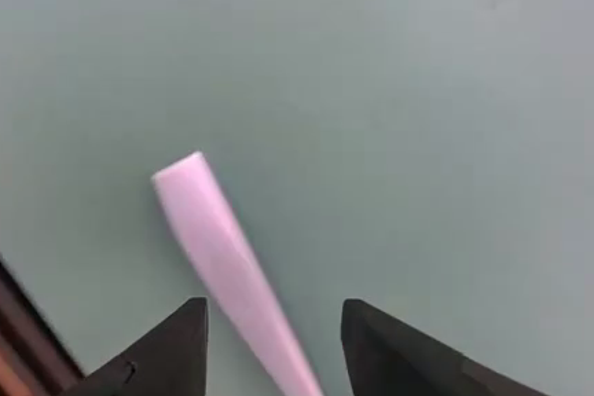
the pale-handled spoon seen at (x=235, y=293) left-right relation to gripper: Left
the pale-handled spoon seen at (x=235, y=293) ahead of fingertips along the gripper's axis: 4.9 cm
